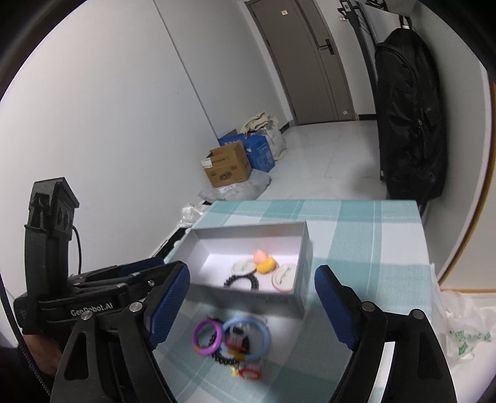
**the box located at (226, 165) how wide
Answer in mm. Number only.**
285

